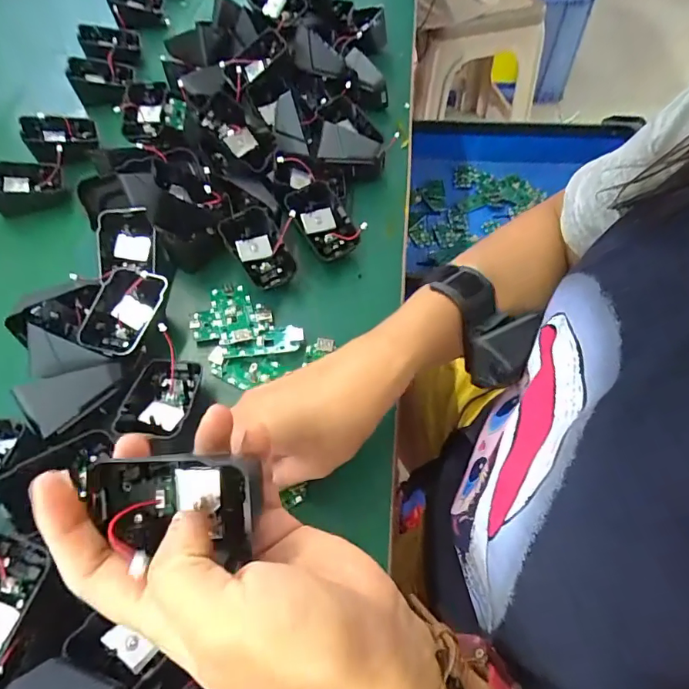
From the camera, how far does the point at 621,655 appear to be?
152mm

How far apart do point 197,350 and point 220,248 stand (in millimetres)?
93

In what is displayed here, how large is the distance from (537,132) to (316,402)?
86.5 cm

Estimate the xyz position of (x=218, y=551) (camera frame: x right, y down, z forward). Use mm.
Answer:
(-51, 83, 190)

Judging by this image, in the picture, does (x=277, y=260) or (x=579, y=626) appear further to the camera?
(x=277, y=260)

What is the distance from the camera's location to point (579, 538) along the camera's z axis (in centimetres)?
17.7

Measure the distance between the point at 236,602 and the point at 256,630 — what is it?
0.034 feet

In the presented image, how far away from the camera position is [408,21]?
0.982 metres

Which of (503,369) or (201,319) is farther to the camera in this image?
(201,319)

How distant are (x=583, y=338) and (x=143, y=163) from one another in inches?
15.32

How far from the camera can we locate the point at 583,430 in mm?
190

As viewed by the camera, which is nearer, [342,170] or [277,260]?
[277,260]

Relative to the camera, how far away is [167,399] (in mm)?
339

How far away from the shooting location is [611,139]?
88.0 cm

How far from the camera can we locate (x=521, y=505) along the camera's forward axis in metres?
0.205

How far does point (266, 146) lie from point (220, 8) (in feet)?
0.780

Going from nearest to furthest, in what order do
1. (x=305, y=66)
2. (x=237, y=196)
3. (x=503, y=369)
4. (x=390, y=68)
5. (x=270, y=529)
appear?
(x=270, y=529)
(x=503, y=369)
(x=237, y=196)
(x=305, y=66)
(x=390, y=68)

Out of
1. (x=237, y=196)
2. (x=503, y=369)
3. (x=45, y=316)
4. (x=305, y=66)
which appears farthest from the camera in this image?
(x=305, y=66)

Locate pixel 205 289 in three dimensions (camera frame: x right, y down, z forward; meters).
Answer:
(-0.121, -0.048, 0.413)

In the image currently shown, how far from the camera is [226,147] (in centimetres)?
42.7

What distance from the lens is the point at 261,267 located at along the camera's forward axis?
402 mm

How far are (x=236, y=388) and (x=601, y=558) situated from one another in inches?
10.27

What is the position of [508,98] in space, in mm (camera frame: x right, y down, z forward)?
(590, -887, 1702)
